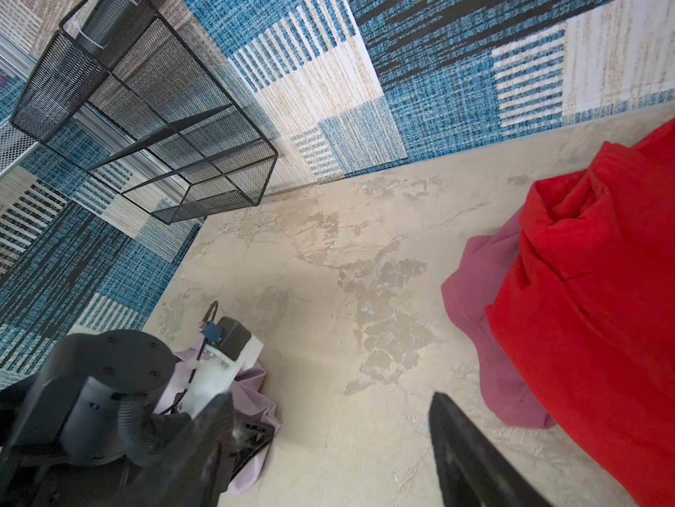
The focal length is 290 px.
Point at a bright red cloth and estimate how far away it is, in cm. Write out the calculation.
Location: (632, 284)
Edges: (613, 144), (613, 475)
Size in pixels = 475 - 144 = 331 px
Real size ≈ 22.6 cm
Depth = focal length · real size / size in pixels = 290 · 22.6 / 331 = 19.8 cm
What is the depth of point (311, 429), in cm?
32.3
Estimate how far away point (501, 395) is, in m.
0.23
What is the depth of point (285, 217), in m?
0.58
